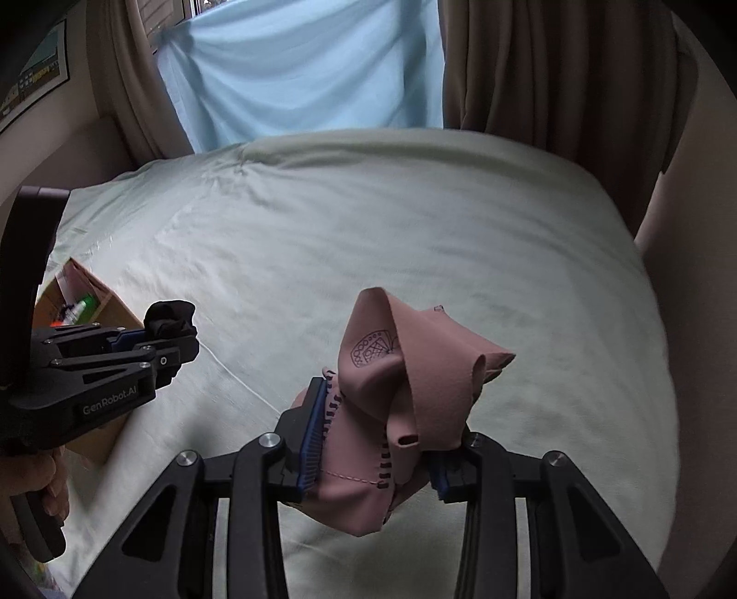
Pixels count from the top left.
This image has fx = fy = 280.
[request] Which is at less depth: the crumpled pink cloth at [406, 369] or the black sock at [168, 318]?
[reply] crumpled pink cloth
[request] Compared to the point at [201, 361], how much farther from the lens is the point at [406, 160]? (in mm) Just the number.
[reply] 187
[request] The point at [406, 211] is how far from the camera? (in mm) Just the number.
[reply] 350
[request] Please report the distance between the lens and the point at [297, 175]. (in mm) Just the number.
[reply] 468
